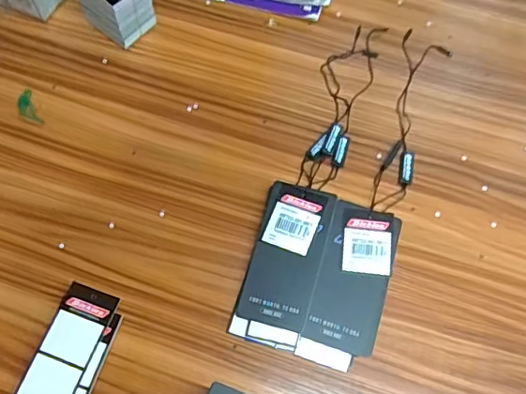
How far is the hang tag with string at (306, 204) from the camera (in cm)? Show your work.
Opposite edges: (384, 28), (287, 352)
Real size ≈ 26.2 cm
Size in the image = √((384 − 287)² + (352 − 28)²) = 338 px
Focal length ≈ 530 px
Distance = focal length × real size / size in the image = 530 × 26.2 / 338 = 41.1 cm
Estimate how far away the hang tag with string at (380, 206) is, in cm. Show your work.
Opposite edges: (410, 27), (305, 358)
Real size ≈ 26.6 cm
Size in the image = √((410 − 305)² + (358 − 27)²) = 347 px
Distance = focal length × real size / size in the image = 530 × 26.6 / 347 = 40.6 cm
